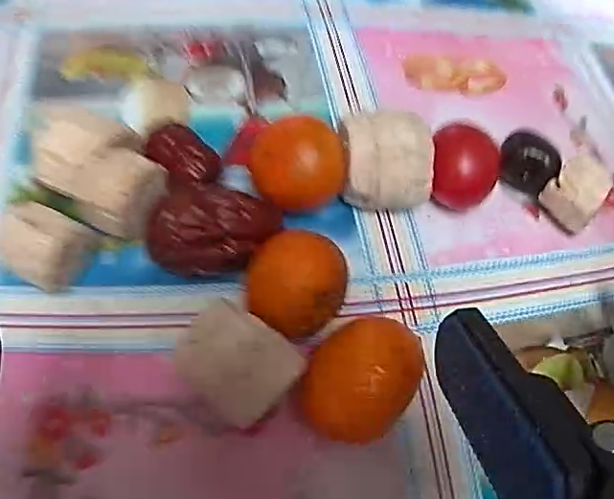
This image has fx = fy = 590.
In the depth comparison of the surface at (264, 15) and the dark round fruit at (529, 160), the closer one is the dark round fruit at (529, 160).
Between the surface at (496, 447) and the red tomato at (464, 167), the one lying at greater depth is the red tomato at (464, 167).
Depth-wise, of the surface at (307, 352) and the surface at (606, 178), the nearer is the surface at (307, 352).
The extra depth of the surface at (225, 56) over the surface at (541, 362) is 1.9 in.
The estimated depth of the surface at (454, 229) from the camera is 8.5 in.
